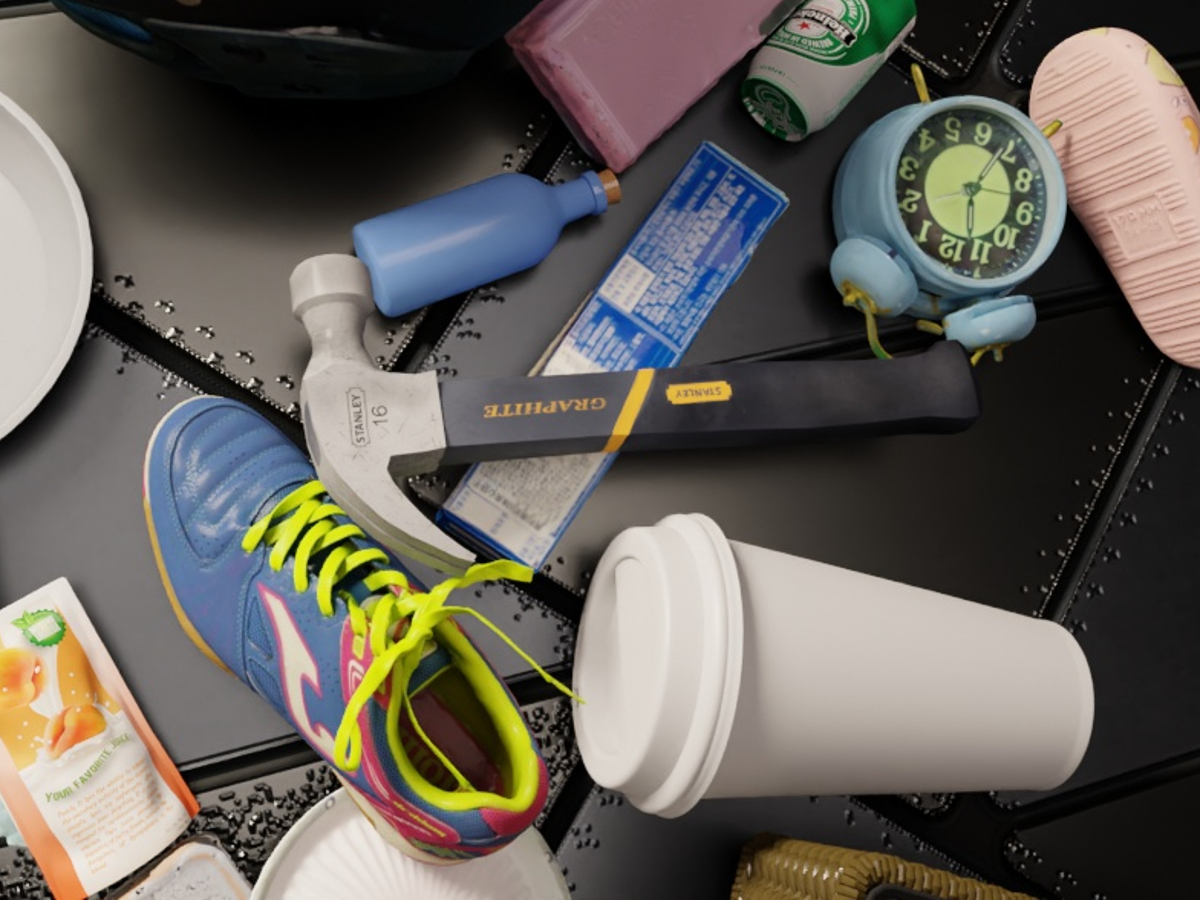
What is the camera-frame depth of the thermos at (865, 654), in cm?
64.9
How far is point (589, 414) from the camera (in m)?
0.610
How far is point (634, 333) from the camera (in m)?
0.652
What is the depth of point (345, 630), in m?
0.561
